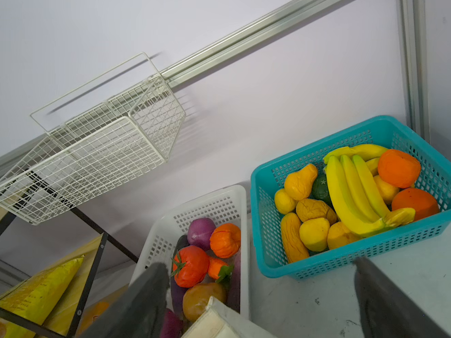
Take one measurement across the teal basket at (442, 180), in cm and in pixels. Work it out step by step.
Physical size ≈ 35.6 cm
Opposite edges: (252, 227), (449, 161)
Apparent size = √((449 - 252)² + (227 - 161)²) = 208 px
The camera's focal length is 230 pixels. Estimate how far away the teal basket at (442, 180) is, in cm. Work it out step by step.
Depth = focal length · physical size / apparent size = 230 · 35.6 / 208 = 39.4 cm
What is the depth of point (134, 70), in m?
0.427
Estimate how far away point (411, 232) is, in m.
0.326
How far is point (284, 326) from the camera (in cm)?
39.5
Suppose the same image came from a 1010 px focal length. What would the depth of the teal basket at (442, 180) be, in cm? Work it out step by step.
Depth = focal length · physical size / apparent size = 1010 · 35.6 / 208 = 172.9 cm
